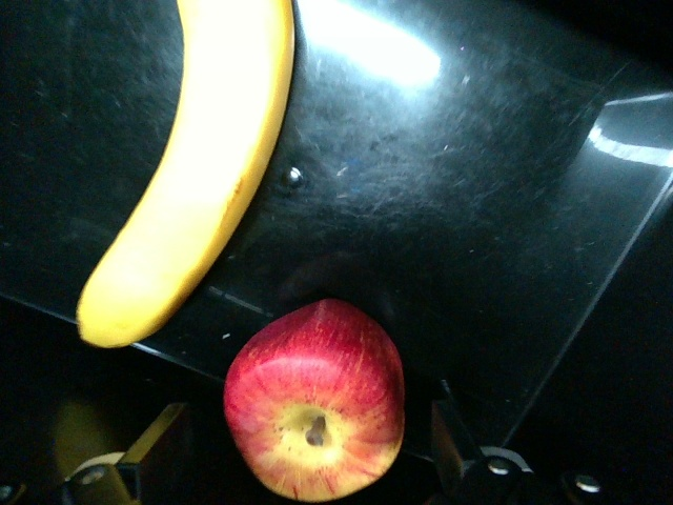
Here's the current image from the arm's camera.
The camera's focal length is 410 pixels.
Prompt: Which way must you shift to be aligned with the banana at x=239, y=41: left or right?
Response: left

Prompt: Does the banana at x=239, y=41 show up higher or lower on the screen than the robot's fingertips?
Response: higher

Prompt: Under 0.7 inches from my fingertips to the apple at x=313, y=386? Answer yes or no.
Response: no

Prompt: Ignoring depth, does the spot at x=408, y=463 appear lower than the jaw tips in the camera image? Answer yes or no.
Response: yes

